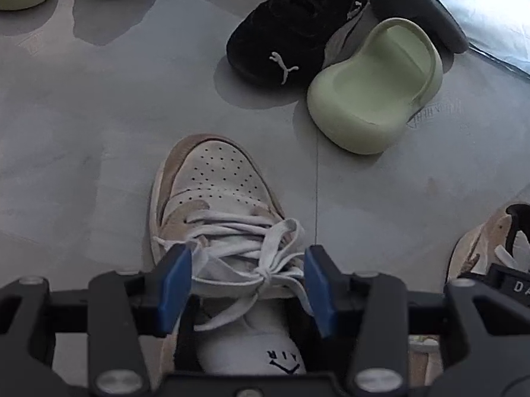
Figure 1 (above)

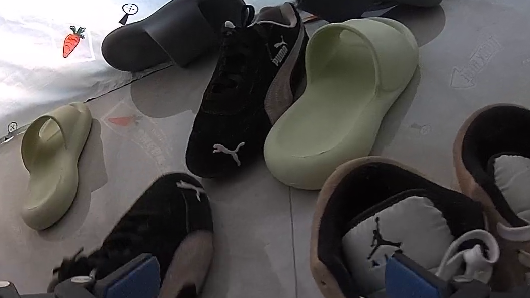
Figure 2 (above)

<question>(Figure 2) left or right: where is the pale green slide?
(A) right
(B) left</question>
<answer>(A)</answer>
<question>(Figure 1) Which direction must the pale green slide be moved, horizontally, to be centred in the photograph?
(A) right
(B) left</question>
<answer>(B)</answer>
